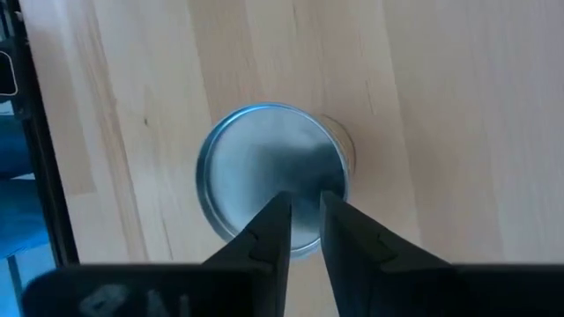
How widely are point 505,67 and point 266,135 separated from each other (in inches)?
6.11

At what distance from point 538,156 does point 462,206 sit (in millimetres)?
51

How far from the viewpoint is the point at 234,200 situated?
0.128 metres

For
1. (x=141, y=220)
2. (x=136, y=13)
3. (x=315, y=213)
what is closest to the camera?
(x=315, y=213)

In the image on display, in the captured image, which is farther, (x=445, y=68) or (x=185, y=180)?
(x=185, y=180)

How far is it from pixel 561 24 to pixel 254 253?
21.4 centimetres

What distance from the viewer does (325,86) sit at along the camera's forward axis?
0.664ft

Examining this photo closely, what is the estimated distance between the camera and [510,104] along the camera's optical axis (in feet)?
0.558

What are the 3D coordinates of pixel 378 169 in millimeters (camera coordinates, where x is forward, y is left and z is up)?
(197, -68, -8)

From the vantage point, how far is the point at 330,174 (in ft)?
0.382

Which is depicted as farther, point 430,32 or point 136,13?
point 136,13

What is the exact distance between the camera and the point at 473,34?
0.172 meters

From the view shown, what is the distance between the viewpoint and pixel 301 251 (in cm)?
11.9

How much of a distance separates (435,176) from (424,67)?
0.071 metres

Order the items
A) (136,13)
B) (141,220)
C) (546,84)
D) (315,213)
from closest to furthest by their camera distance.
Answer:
(315,213), (546,84), (136,13), (141,220)

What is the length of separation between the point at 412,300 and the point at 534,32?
194 millimetres

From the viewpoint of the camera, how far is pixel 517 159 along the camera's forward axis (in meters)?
0.172

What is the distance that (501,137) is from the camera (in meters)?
0.173

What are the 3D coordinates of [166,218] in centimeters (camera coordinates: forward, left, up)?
(25.7, 10.2, -5.5)

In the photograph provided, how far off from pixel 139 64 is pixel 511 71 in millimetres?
276

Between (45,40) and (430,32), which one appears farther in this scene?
(45,40)

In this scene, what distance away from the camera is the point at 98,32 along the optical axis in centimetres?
26.1

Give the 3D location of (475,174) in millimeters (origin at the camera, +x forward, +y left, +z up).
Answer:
(179, -124, -11)
